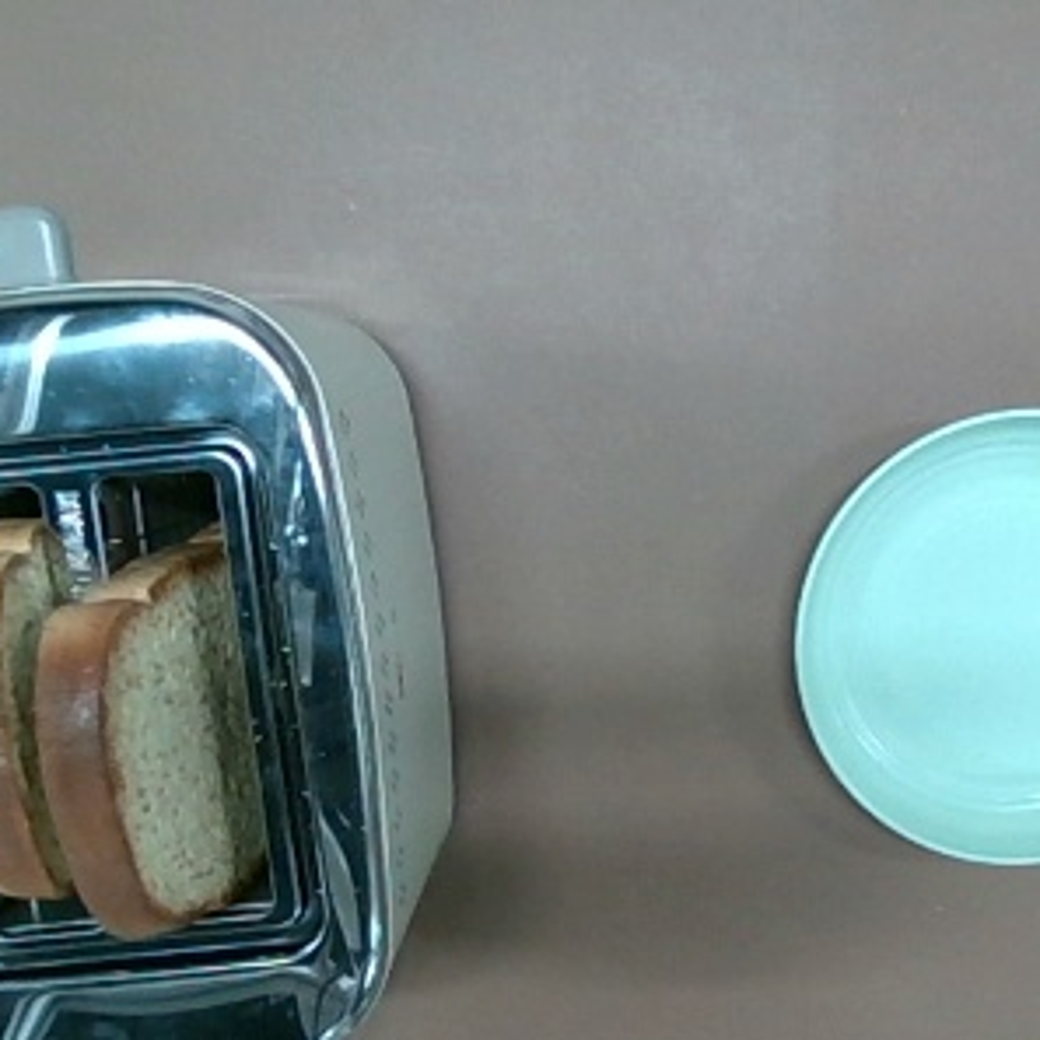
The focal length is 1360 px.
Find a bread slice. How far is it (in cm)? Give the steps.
Pixel: (141, 681)
Edges: (122, 570), (171, 928)
Size in pixels = √((171 - 122)² + (928 - 570)²) = 361 px
Real size ≈ 10.4 cm
Distance from the camera = focal length × real size / size in pixels = 1360 × 10.4 / 361 = 39.2 cm
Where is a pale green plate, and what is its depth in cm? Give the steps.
Pixel: (1020, 649)
Edges: (1024, 411), (1024, 859)
Size in pixels = 859 - 411 = 448 px
Real size ≈ 19.7 cm
Distance from the camera = focal length × real size / size in pixels = 1360 × 19.7 / 448 = 59.8 cm
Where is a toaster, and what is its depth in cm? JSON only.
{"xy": [127, 411], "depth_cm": 39.3}
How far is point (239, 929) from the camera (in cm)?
42.0
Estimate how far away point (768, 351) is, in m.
0.58
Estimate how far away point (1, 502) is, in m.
0.41
